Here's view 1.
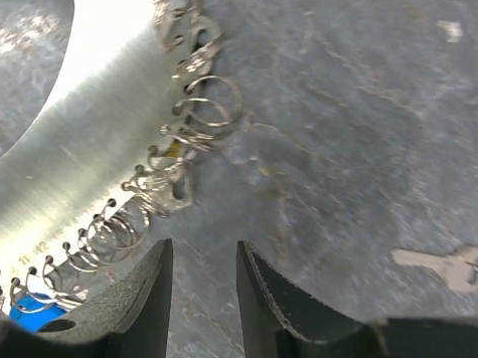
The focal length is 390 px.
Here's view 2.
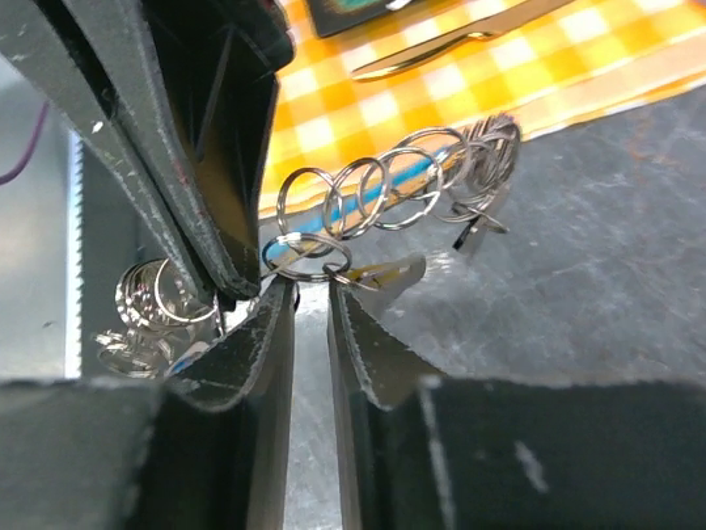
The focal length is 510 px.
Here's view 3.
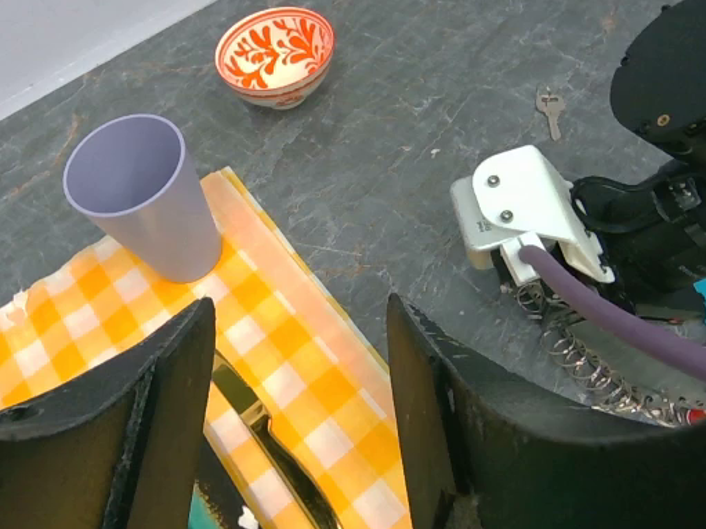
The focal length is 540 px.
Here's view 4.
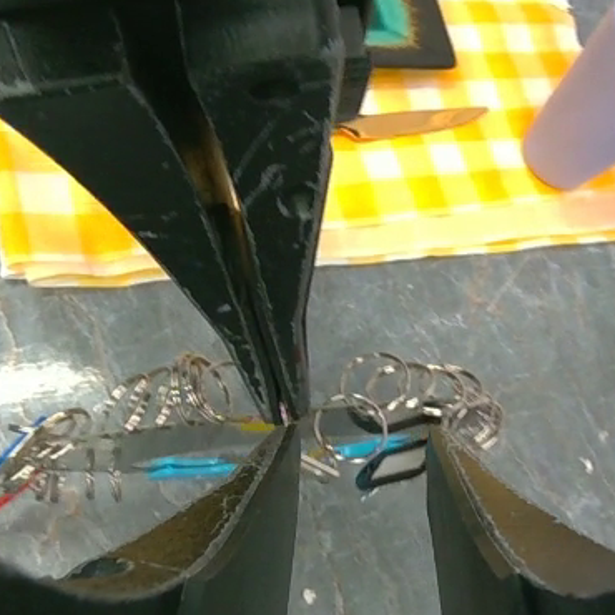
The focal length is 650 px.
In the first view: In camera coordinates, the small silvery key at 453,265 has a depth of 20 centimeters.
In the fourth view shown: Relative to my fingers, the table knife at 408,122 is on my right.
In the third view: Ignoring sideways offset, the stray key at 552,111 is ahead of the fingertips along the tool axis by 32 centimeters.
